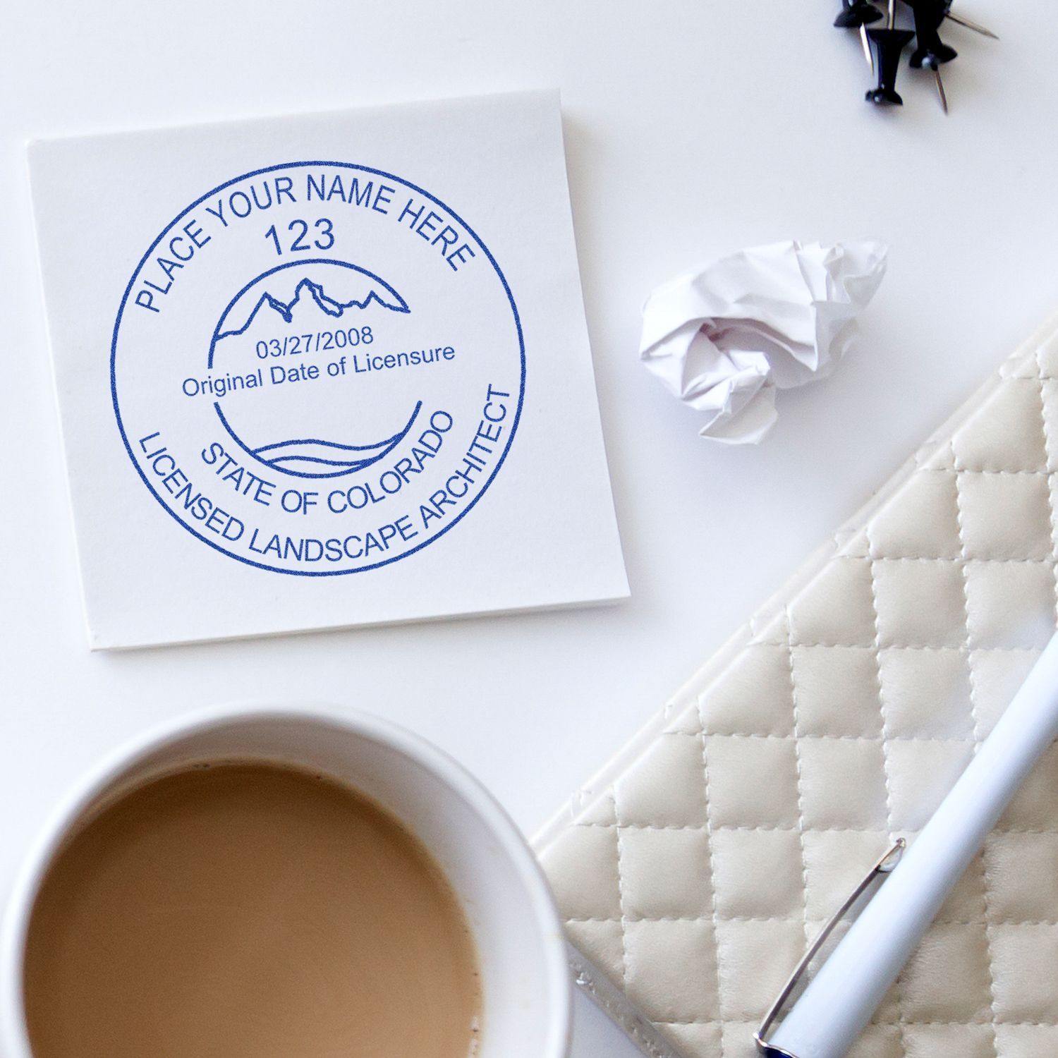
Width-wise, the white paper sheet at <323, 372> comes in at 9.0 cm.
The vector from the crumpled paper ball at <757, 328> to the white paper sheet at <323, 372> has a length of 7.2 cm.
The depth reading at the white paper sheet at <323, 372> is 30.8 cm.
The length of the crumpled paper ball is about 4.3 cm.
